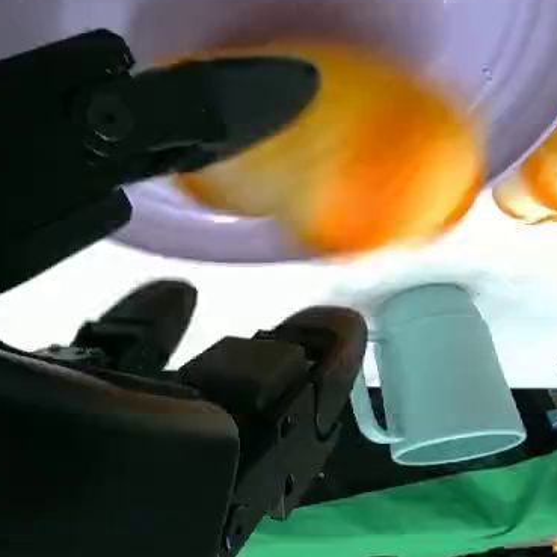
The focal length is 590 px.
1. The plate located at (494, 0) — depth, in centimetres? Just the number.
18.0
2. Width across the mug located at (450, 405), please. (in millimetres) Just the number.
92
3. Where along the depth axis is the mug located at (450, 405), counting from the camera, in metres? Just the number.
0.324
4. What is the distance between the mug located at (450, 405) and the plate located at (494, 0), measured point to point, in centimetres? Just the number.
21.5
